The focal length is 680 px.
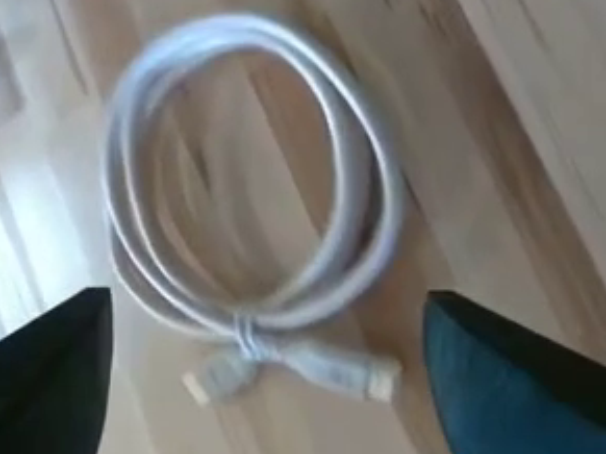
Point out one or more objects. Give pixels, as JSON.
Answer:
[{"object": "cream-beige coiled cable", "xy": [253, 221]}]

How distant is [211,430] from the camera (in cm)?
31.9

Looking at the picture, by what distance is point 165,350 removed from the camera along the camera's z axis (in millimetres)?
328

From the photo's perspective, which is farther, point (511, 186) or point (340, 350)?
point (340, 350)

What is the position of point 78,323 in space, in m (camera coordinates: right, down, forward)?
(-0.030, 0.013, 0.088)

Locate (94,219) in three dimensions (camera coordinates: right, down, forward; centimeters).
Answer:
(-11.0, -0.4, 34.5)

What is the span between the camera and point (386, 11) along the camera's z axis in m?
0.256

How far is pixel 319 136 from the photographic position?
27.4 cm

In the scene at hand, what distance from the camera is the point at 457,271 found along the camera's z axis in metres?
0.253

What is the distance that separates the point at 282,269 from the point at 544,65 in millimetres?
127

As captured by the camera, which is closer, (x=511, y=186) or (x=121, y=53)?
(x=511, y=186)

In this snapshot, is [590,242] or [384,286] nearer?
[590,242]

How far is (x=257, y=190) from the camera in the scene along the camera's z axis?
29.2 centimetres

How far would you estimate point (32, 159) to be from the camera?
366 millimetres

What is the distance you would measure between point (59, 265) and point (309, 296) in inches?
6.64

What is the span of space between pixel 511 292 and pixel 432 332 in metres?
0.145

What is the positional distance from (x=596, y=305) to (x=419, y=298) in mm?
59

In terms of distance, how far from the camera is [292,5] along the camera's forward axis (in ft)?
0.902
